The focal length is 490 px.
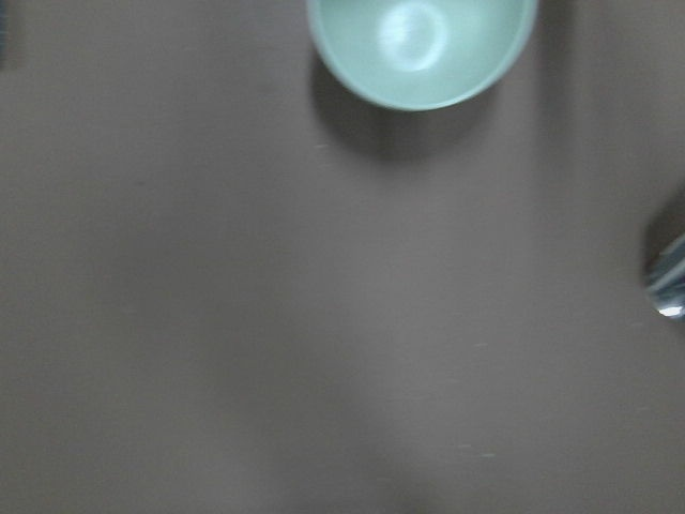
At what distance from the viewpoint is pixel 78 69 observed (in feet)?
1.174

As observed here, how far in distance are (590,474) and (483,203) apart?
0.220m

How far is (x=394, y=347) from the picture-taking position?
367mm

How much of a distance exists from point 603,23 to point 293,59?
225 millimetres

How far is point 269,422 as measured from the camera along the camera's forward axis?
0.370m

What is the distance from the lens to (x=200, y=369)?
0.368 meters

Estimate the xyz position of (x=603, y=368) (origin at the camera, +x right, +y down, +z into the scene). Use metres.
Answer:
(0.193, 0.085, 0.368)

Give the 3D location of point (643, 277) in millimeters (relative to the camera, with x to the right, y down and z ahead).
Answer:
(222, 17, 365)

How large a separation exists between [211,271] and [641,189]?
0.322m

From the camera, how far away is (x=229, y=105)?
0.359 metres

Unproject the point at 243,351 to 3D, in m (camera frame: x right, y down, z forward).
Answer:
(-0.074, 0.071, 0.367)

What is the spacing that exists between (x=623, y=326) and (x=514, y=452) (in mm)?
124

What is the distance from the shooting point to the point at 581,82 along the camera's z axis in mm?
359

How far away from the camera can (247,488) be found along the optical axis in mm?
372

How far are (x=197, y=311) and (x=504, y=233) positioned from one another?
0.233m

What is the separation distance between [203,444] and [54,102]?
0.902 ft

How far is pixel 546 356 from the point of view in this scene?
1.207ft

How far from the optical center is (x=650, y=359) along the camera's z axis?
36.8cm
